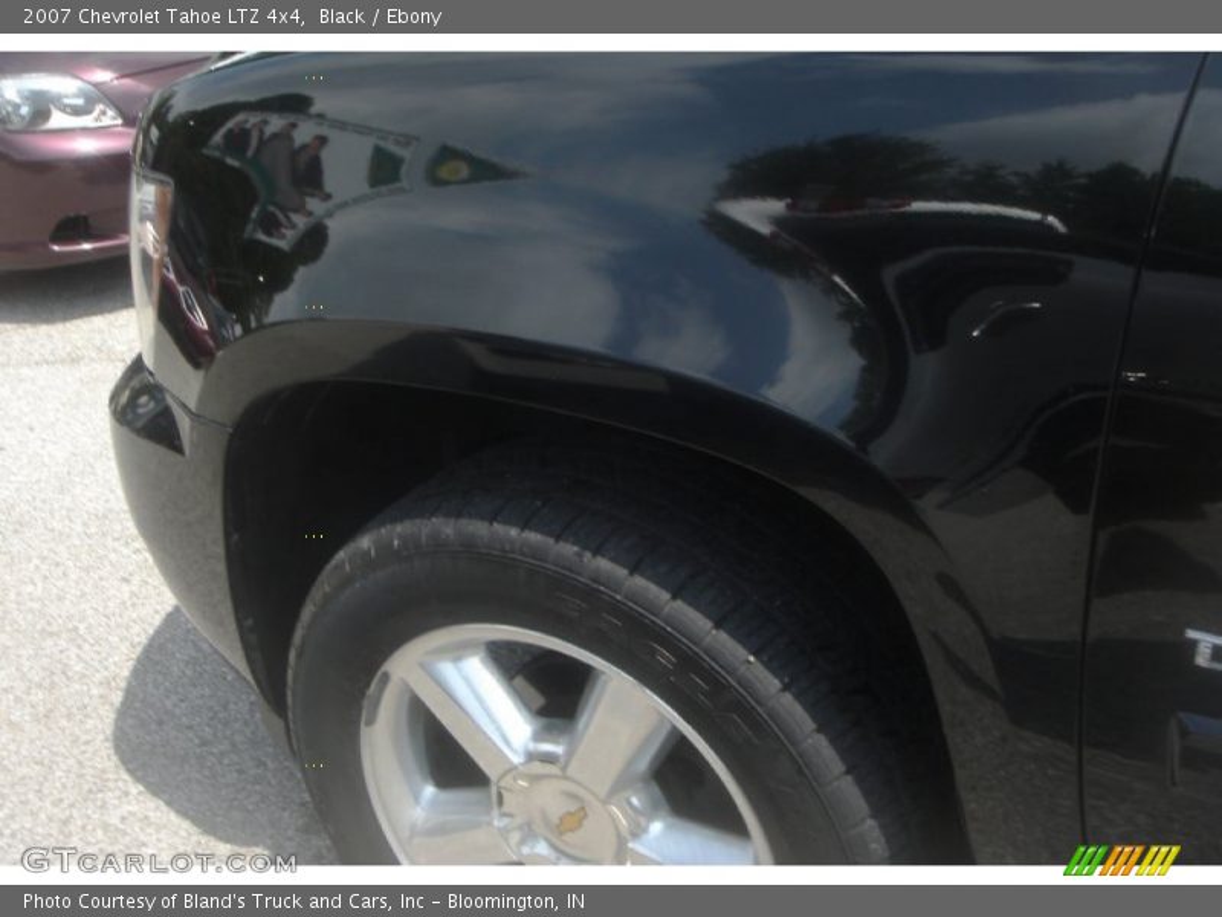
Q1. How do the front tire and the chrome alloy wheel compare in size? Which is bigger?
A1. the front tire

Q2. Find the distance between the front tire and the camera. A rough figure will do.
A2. approx. 2.3 meters

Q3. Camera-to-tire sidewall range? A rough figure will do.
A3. approx. 2.2 meters

